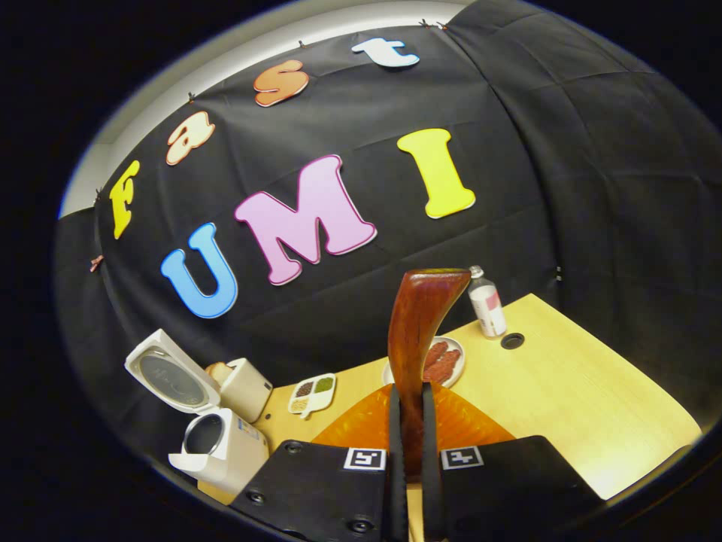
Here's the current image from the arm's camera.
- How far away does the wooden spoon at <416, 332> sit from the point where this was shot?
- Approximately 4.1 in.
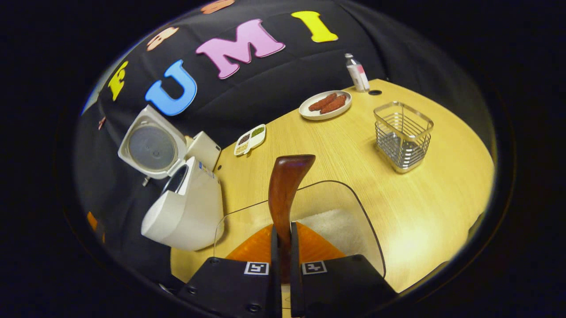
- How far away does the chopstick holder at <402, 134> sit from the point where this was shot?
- Approximately 5.7 in.
